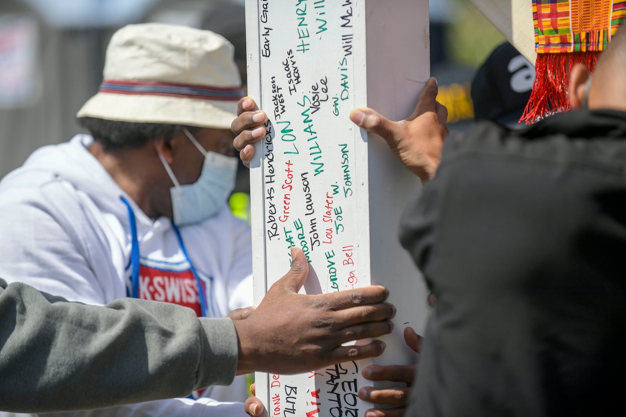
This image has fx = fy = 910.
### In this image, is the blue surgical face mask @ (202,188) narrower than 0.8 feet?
yes

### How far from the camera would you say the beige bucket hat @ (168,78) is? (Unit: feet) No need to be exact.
It's about 5 feet away.

